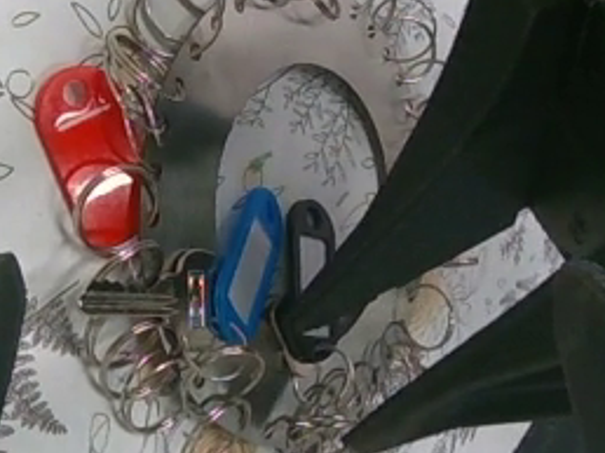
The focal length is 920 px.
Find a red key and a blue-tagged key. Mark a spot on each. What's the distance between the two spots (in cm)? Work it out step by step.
Red key: pixel (80, 116), depth: about 21.5 cm
Blue-tagged key: pixel (247, 268), depth: about 24.9 cm
Difference in the image plane: about 5.4 cm
Depth difference = 24.9 - 21.5 = 3.4 cm
Total distance = sqrt(difference in the image plane^2 + depth difference^2) = sqrt(5.4^2 + 3.4^2) = 6.4 cm
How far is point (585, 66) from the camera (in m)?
0.201
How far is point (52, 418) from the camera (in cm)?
21.2
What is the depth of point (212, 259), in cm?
24.0
